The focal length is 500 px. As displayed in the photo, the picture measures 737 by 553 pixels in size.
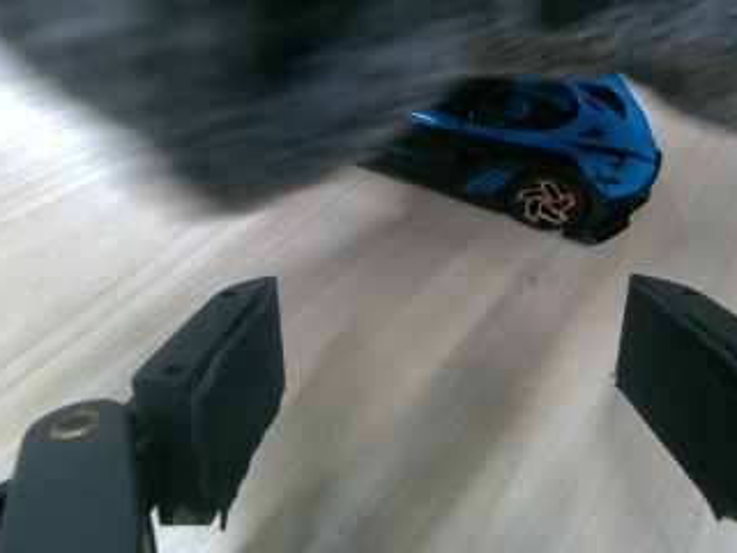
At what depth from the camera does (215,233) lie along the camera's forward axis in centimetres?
14.5

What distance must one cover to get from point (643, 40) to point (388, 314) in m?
0.085

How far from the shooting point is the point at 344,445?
0.114m

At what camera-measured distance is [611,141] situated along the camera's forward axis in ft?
0.460

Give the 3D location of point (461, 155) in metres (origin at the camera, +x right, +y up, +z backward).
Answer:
(0.028, 0.036, -0.147)

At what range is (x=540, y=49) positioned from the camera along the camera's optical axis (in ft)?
0.246

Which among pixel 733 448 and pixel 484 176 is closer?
pixel 733 448

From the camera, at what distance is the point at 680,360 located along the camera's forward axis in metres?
0.071

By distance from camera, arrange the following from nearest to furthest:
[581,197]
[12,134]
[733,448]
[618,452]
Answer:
1. [733,448]
2. [618,452]
3. [581,197]
4. [12,134]

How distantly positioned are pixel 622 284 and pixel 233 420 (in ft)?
0.399

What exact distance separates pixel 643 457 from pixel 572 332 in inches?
1.39

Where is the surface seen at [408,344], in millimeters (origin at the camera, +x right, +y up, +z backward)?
(11, -18, -130)

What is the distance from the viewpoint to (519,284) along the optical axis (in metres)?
0.142

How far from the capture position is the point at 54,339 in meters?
0.124

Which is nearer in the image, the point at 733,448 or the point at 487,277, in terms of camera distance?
the point at 733,448

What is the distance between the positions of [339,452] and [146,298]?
64mm

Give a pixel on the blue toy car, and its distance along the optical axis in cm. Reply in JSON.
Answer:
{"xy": [537, 144], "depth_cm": 13.9}

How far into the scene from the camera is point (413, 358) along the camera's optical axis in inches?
5.01
